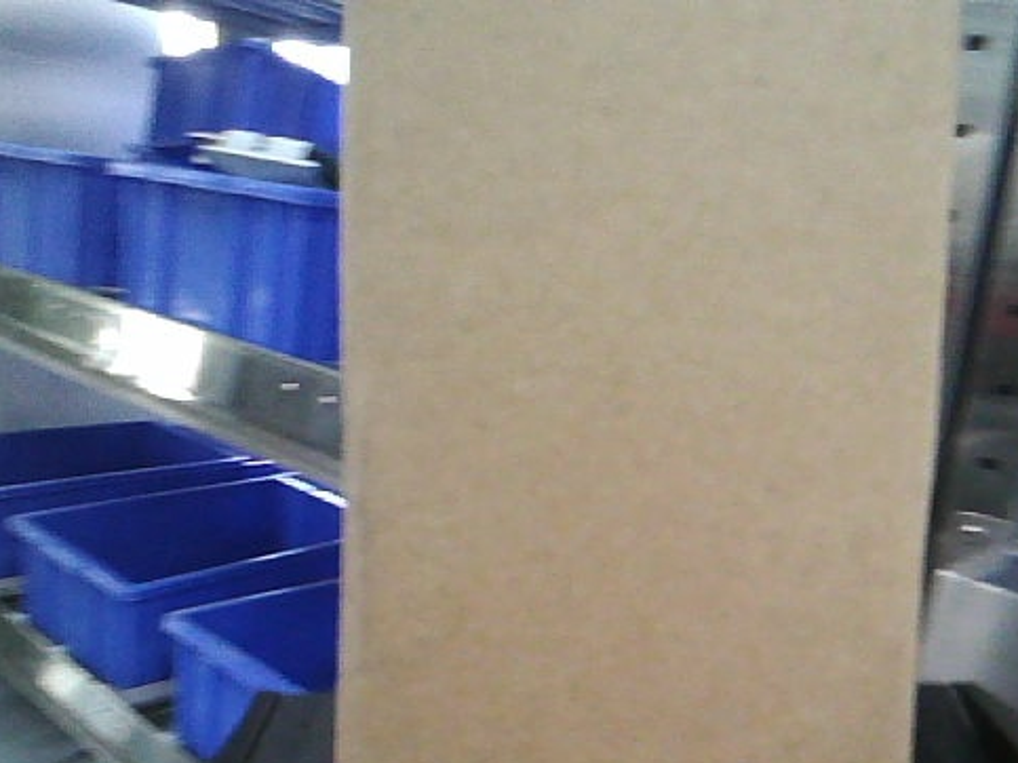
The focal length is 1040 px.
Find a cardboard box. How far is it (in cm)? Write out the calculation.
Pixel: (645, 422)
Edges: (349, 501), (929, 510)
Span in pixels = √((929 - 349)² + (510 - 501)²) = 580 px
Real span ≈ 4.6 cm
Depth = focal length × real span / span in pixels = 1040 × 4.6 / 580 = 8.2 cm
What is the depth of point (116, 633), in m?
1.375
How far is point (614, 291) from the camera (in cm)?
8.1
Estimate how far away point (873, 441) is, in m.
0.082
